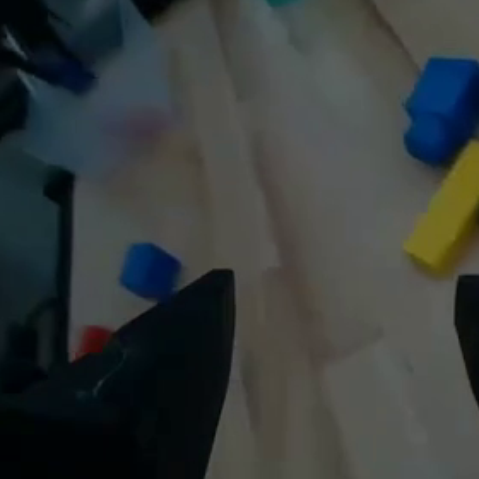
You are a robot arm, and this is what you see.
[request] For the yellow block at <449, 221> and the small blue square block at <147, 274>, which is farther from the camera?
[reply] The small blue square block.
[request] Set the gripper width for the small blue square block at <147, 274>: how wide is it? Report lengths in millimetres.
[reply] 37 millimetres wide.
